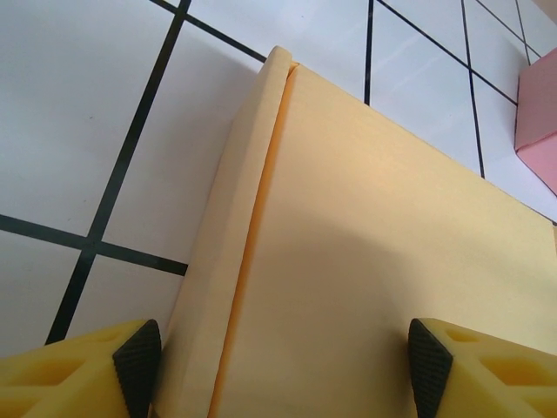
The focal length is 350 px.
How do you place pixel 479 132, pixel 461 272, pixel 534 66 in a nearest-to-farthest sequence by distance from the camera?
pixel 461 272
pixel 479 132
pixel 534 66

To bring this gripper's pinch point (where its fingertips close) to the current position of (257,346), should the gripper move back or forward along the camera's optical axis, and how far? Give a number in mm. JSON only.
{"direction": "back", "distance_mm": 19}

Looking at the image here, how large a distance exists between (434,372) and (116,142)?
4.38 inches

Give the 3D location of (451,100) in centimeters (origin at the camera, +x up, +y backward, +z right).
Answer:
(7.5, -23.1, 11.8)

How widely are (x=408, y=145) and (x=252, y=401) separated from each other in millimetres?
89

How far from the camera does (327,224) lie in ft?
0.299

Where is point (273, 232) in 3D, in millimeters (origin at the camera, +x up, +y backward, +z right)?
(-5, -83, -1)

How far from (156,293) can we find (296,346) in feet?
0.159

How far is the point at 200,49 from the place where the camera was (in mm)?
140

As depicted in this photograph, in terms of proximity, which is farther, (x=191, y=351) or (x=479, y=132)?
(x=479, y=132)

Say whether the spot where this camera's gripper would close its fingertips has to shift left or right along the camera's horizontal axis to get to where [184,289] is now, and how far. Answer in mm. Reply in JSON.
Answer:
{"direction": "left", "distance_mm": 29}

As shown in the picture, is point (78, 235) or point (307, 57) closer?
point (78, 235)

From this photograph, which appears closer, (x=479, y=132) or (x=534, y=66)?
(x=479, y=132)

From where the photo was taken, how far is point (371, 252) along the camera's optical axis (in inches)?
3.78

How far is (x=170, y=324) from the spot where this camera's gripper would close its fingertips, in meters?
0.034

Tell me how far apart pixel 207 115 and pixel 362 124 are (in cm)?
6.0

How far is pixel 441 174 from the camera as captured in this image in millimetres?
119

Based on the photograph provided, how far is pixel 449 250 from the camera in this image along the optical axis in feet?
0.367

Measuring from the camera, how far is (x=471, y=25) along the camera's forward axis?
0.936ft

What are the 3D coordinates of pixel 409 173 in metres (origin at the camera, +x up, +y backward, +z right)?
(0.012, -0.111, 0.043)

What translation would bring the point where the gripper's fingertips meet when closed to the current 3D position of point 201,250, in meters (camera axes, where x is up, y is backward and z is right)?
(0.023, -0.004, -0.023)

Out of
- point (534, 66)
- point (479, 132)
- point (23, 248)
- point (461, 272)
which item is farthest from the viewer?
point (534, 66)

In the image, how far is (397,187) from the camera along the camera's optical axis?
0.107 meters

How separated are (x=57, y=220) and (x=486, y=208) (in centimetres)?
14.4

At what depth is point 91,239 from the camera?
100 millimetres

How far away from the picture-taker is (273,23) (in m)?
0.166
